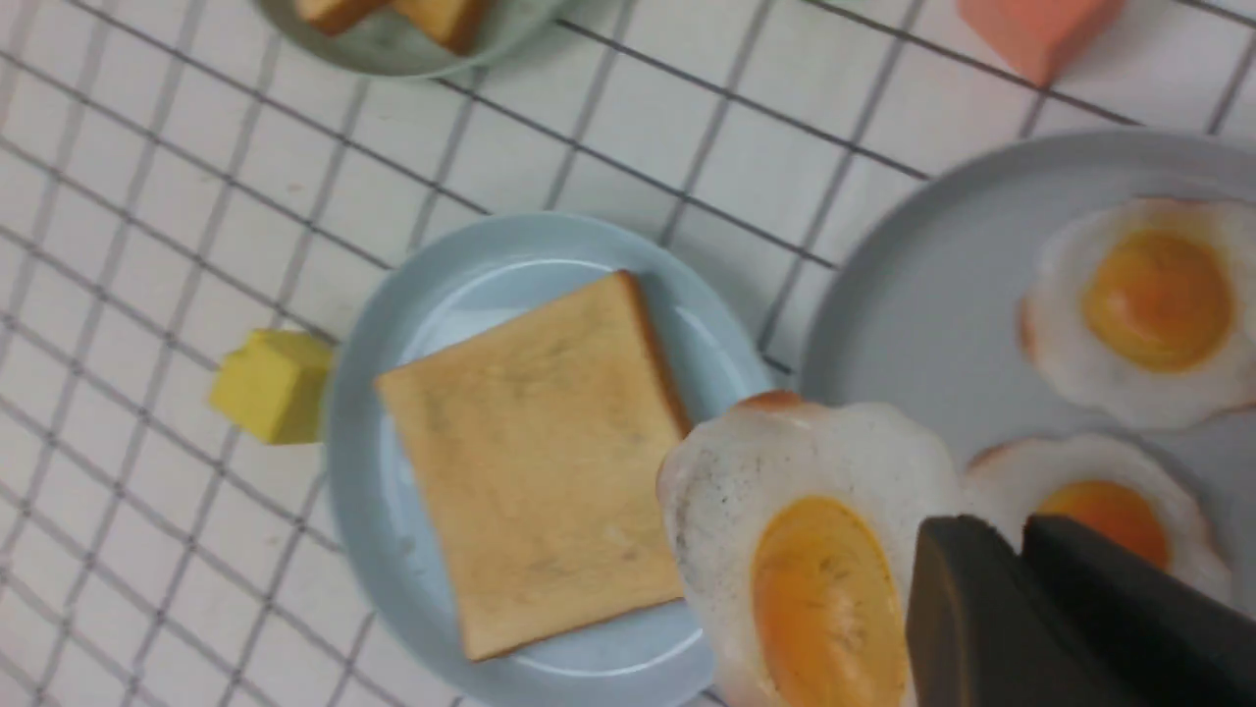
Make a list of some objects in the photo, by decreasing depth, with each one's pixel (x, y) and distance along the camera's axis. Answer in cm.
1. green plate: [384, 44]; 36.0 cm
2. light blue plate: [484, 275]; 34.5 cm
3. yellow block: [271, 387]; 34.5 cm
4. toast slice: [536, 444]; 32.2 cm
5. gray round plate: [920, 319]; 29.7 cm

